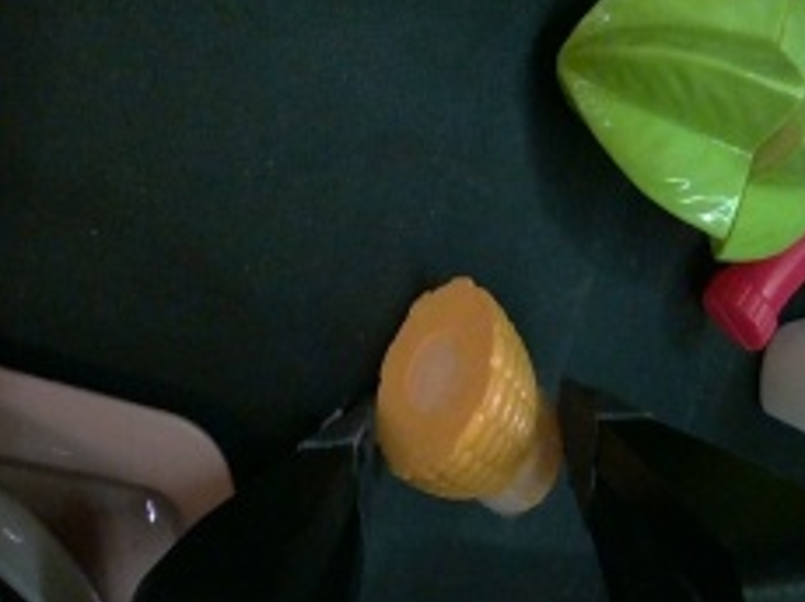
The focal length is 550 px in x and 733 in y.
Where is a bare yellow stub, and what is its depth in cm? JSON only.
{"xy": [460, 414], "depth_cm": 12.0}
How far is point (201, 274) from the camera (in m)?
0.12
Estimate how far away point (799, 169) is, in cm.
12.9
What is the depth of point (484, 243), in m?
0.15
